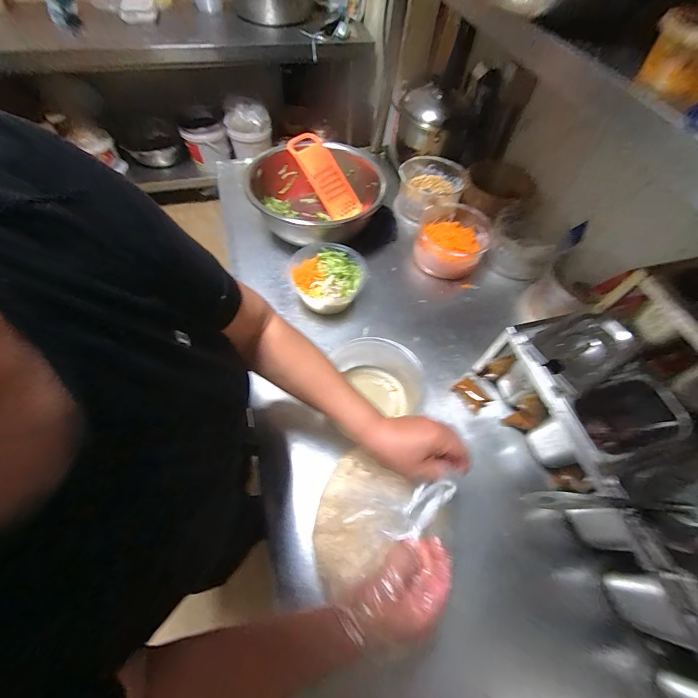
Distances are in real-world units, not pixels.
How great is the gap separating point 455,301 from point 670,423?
16.95 inches

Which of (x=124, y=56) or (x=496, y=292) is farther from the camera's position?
(x=124, y=56)

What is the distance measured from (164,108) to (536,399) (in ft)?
7.414

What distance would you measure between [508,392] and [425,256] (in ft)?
1.208

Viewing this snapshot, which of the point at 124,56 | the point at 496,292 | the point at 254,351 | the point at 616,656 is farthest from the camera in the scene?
the point at 124,56

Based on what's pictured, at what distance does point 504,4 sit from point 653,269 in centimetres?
42.6

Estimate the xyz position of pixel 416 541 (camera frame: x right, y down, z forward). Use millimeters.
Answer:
(71, 203, 346)

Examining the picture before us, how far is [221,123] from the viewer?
179.0 centimetres

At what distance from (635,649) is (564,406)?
1.175ft

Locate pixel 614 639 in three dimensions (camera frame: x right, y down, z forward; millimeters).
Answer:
(389, 425, 480)

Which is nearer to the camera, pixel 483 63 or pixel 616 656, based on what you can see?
pixel 616 656

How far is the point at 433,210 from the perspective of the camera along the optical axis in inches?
33.16

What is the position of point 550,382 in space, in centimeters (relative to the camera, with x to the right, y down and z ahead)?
(29.9, 5.0, 48.7)

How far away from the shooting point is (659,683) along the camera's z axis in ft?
1.387

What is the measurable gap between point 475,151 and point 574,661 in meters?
1.183

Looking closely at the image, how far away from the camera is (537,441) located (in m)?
0.562

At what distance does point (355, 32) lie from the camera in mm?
1530

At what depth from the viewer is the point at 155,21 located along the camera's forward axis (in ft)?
4.860

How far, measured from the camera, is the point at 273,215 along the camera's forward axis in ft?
2.301

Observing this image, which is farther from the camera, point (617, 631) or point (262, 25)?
point (262, 25)

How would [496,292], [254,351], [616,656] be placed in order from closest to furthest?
[254,351] → [616,656] → [496,292]

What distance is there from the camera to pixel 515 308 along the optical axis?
0.758 metres

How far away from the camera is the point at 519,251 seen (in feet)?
2.530
